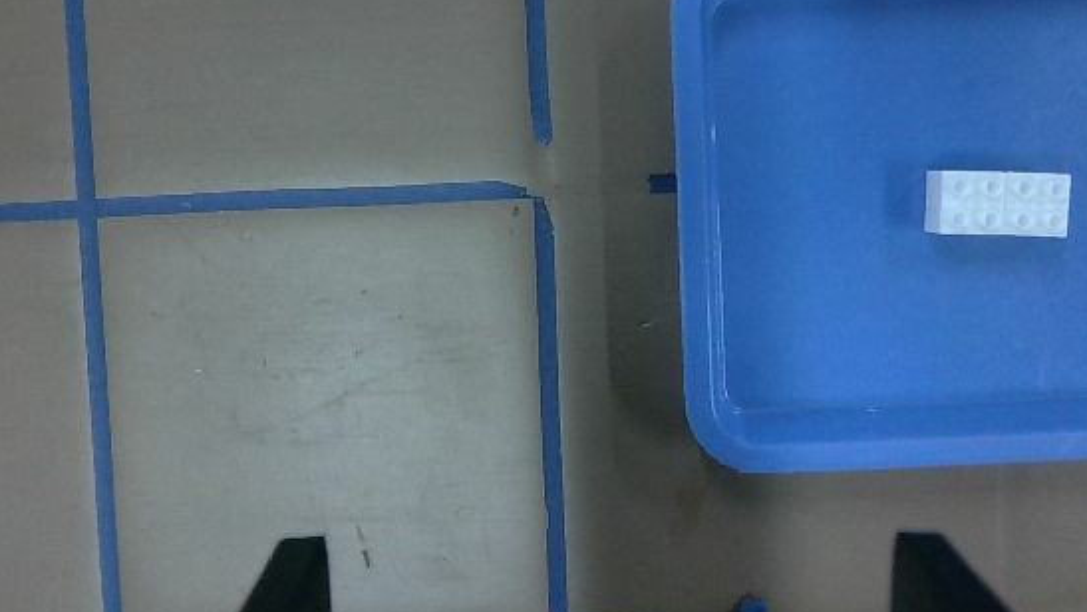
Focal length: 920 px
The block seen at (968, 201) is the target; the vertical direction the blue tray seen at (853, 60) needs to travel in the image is down.
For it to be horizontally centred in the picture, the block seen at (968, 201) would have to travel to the left.
